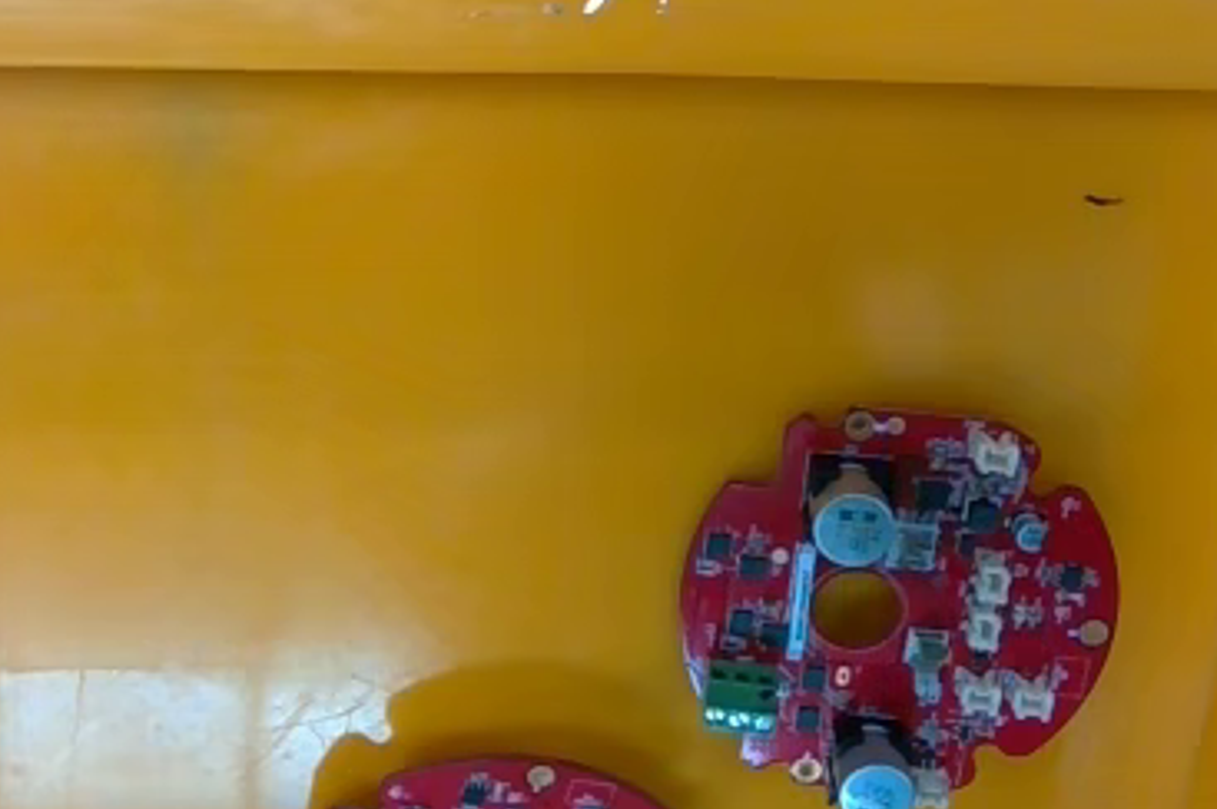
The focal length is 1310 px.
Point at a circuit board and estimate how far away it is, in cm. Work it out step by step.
Position in the image: (963, 605)
Endpoints: (691, 554), (1105, 649)
Span in the image = √((1105 − 691)² + (649 − 554)²) = 425 px
Physical span ≈ 9.0 cm
Depth = focal length × physical span ÷ span in the image = 1310 × 9.0 ÷ 425 = 27.7 cm
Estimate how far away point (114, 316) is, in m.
0.252
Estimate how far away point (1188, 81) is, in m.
0.185
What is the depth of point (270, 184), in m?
0.245
